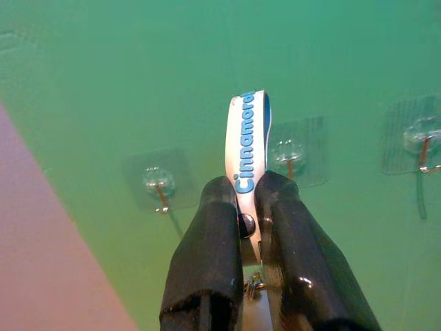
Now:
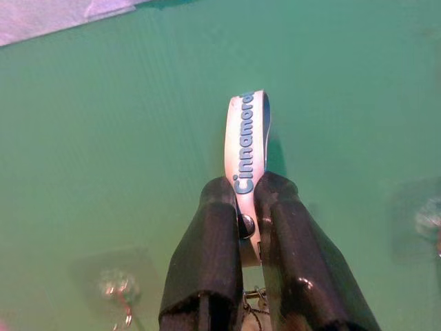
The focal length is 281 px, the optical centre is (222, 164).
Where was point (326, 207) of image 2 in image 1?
[331, 121]
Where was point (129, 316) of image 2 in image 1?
[165, 208]
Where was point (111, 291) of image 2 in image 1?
[153, 184]
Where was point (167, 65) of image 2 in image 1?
out of view
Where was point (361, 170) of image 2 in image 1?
[363, 89]
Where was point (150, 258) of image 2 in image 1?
[186, 158]
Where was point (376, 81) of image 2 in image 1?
out of view
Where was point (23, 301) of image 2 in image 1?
[84, 190]
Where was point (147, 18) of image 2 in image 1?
out of view
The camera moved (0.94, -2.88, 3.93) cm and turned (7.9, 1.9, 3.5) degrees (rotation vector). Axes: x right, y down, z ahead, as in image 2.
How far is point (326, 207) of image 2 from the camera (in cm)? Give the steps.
Same point in image 1: (331, 121)
Lens distortion: small
Corrected for the turn = (331, 121) rotated by (-7.9, -1.9, -3.5) degrees = (318, 154)
Parallax in y = 154 - 207 = -53 px
Pixels from centre = 154 - 164 = -10 px
Depth = (focal length · move down - pixels from centre · move ahead) / parallax = (281 · (-2.88) - (-10) · 3.93) / (-53) = (-809.28 - (-39.3)) / (-53) = -769.98 / (-53) = 14.5 cm
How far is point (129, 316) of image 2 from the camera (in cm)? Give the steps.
Same point in image 1: (165, 208)
Lens distortion: small
Corrected for the turn = (165, 208) rotated by (-7.9, -1.9, -3.5) degrees = (157, 253)
Parallax in y = 253 - 316 = -63 px
Pixels from centre = 253 - 164 = 89 px
Depth = (focal length · move down - pixels from centre · move ahead) / parallax = (281 · (-2.88) - 89 · 3.93) / (-63) = (-809.28 - 349.77) / (-63) = -1159.05 / (-63) = 18.4 cm
